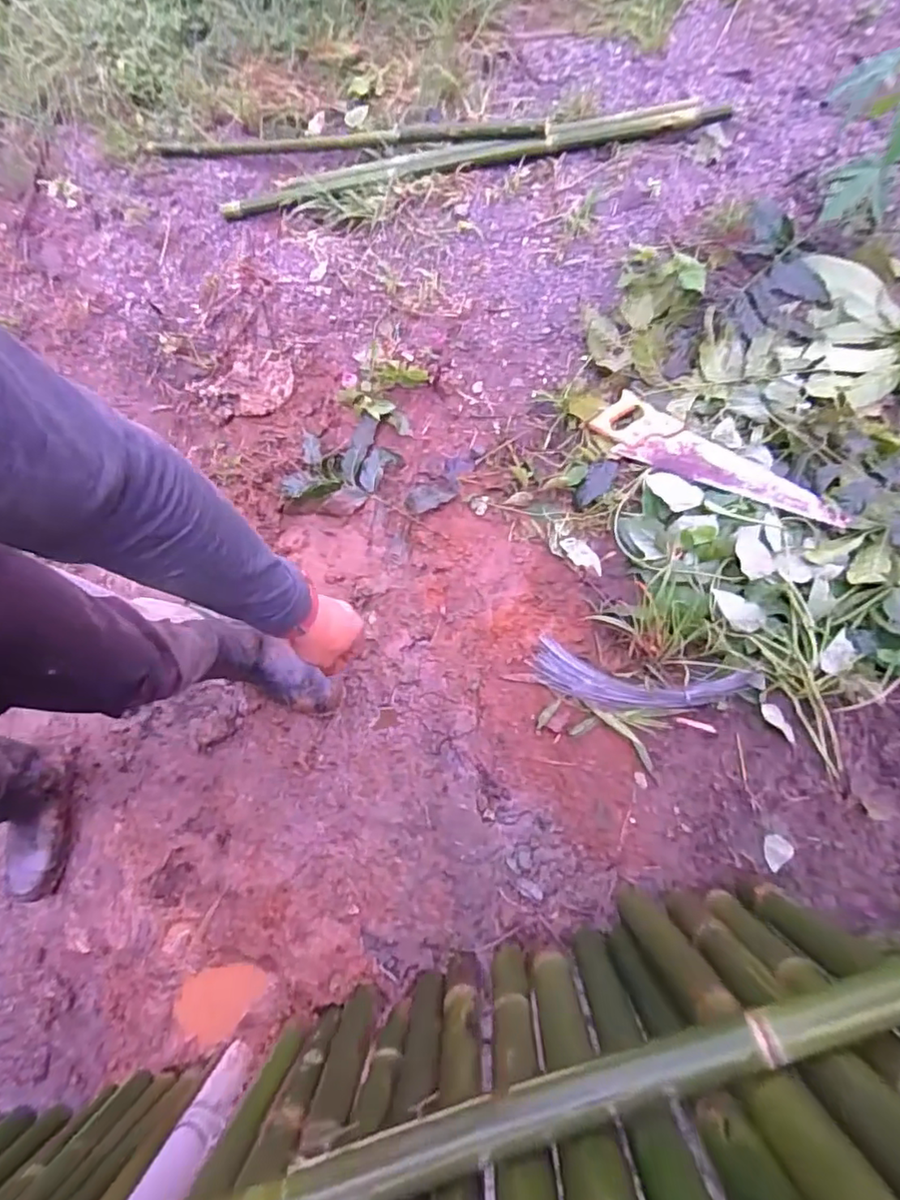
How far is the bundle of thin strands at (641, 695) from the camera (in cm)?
99.1
